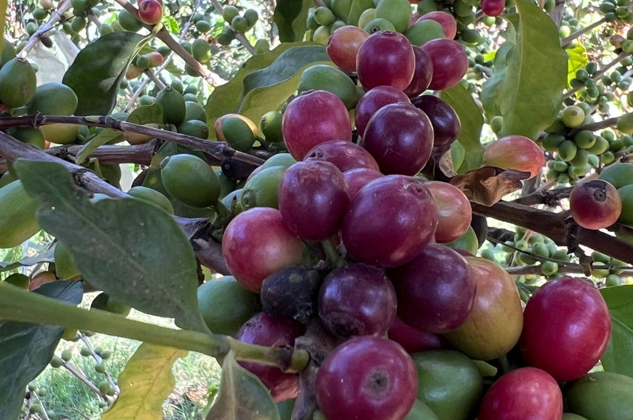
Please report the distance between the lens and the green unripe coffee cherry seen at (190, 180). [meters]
roughly 0.200 m

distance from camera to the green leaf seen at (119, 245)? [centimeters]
roughly 15.5 cm

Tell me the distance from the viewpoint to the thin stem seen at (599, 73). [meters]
roughly 0.484 m

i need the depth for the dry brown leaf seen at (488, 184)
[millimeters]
roughly 208 mm

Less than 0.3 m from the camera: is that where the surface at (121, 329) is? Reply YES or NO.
YES

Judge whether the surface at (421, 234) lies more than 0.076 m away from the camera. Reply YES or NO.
YES

